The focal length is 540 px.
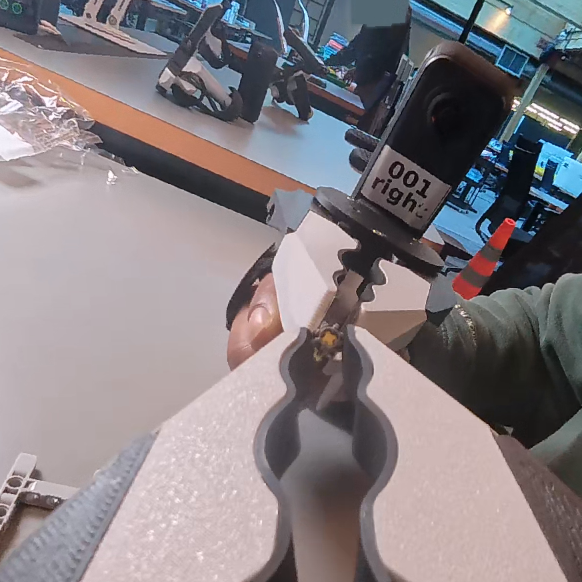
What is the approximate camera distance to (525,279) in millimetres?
1289

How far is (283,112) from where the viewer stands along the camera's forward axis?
4.515ft

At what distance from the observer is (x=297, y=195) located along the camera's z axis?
0.26 m

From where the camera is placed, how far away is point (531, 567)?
65 mm

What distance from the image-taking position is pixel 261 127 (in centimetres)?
97.8

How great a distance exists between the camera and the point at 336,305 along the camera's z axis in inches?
8.03

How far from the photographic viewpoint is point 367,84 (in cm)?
330.7

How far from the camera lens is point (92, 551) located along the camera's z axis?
7.1cm

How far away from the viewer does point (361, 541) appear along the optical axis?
7.0cm
